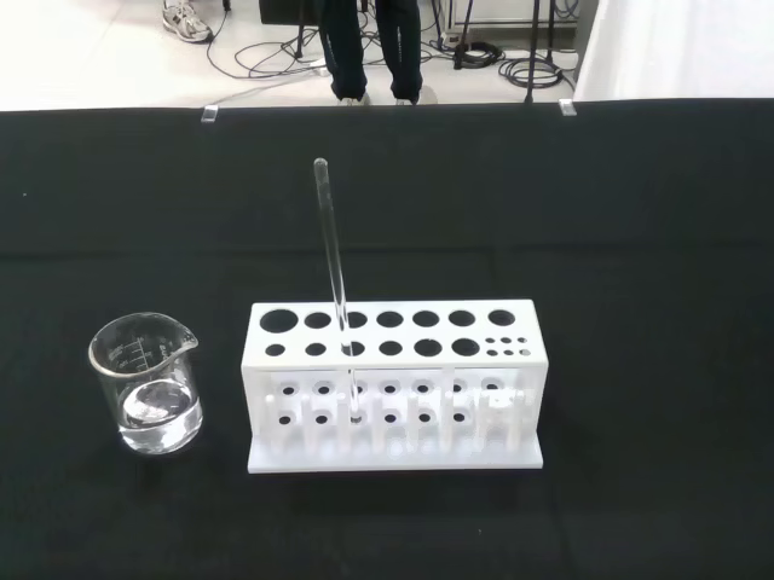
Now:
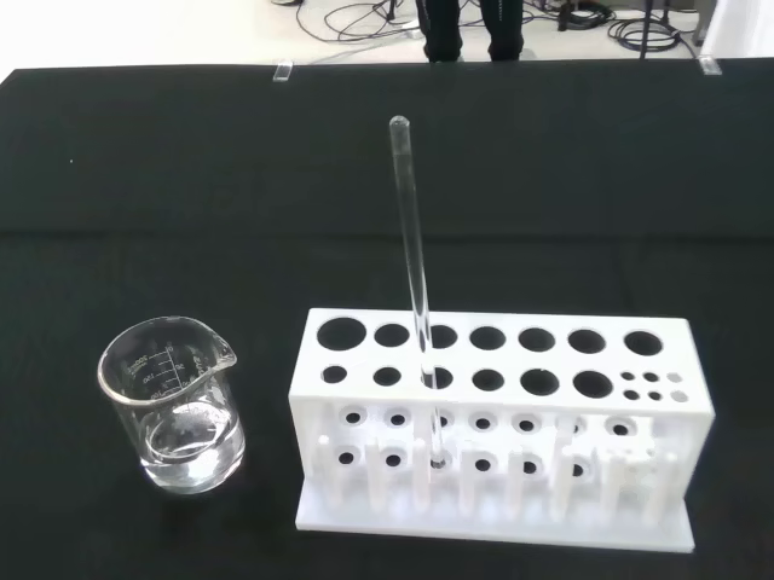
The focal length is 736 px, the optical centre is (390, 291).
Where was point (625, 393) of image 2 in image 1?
[488, 352]
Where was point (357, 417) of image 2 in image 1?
[292, 390]
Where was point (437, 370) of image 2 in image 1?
[353, 343]
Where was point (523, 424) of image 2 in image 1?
[420, 388]
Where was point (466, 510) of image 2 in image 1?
[377, 449]
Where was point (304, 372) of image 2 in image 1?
[251, 350]
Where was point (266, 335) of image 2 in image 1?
[213, 332]
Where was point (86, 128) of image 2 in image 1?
[35, 165]
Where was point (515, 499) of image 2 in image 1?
[414, 437]
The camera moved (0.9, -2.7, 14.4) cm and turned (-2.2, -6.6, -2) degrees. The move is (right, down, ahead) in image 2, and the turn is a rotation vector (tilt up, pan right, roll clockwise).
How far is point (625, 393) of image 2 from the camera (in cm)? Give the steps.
In image 1: (488, 352)
Lens distortion: small
With the camera's turn undone = (488, 352) rotated by (2.2, 6.6, 2) degrees = (574, 330)
Shift in y = 330 - 393 = -63 px
Pixels from centre = 330 - 291 = 39 px
Depth = (focal length × move down - pixels from centre × move ahead) / shift = (736 × (-2.7) - 39 × 14.4) / (-63) = (-1987.2 - 561.6) / (-63) = -2548.8 / (-63) = 40.5 cm
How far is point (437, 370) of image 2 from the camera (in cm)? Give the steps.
In image 1: (353, 343)
Lens distortion: small
With the camera's turn undone = (353, 343) rotated by (2.2, 6.6, 2) degrees = (437, 315)
Shift in y = 315 - 370 = -55 px
Pixels from centre = 315 - 291 = 24 px
Depth = (focal length × move down - pixels from centre × move ahead) / shift = (736 × (-2.7) - 24 × 14.4) / (-55) = (-1987.2 - 345.6) / (-55) = -2332.8 / (-55) = 42.4 cm
